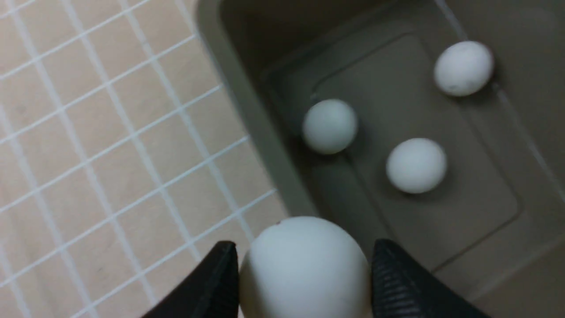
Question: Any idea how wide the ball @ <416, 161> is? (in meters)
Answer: 0.041 m

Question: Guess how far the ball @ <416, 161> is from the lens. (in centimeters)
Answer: 27.6 cm

